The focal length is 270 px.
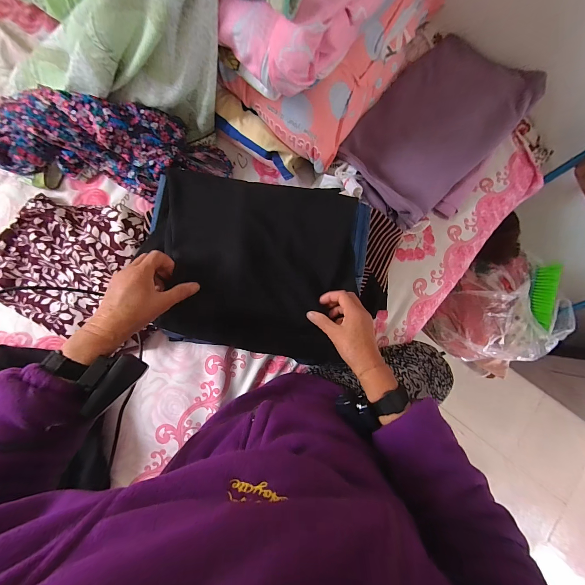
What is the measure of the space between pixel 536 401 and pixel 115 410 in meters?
1.782

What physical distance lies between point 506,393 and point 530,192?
1.092 metres

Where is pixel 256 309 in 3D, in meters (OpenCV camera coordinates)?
(-0.058, 0.028, 0.439)

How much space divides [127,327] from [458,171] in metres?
0.663

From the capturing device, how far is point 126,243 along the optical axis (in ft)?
1.535

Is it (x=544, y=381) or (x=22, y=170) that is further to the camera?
(x=544, y=381)

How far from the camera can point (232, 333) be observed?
0.433 meters

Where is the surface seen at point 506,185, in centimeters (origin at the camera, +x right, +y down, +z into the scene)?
(49.7, -24.9, 63.0)

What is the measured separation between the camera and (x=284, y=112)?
467mm

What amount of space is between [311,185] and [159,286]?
37.4 cm

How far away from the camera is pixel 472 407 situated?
1330mm

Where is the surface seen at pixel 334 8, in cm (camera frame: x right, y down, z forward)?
(4.9, -33.3, 31.8)

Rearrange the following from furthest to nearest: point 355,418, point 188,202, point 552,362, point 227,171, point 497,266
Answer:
point 552,362 → point 497,266 → point 227,171 → point 188,202 → point 355,418

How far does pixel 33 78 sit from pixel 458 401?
1796 millimetres

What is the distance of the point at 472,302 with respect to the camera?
78.8 centimetres

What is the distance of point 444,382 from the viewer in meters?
0.545

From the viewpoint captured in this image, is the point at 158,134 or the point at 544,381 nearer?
the point at 158,134

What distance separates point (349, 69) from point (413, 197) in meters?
0.274

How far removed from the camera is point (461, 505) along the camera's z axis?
280 mm

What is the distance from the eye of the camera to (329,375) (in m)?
0.488

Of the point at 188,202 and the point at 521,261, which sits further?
the point at 521,261

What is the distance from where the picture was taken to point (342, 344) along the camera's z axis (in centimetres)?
39.1

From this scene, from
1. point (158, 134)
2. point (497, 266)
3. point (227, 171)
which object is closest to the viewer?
point (158, 134)
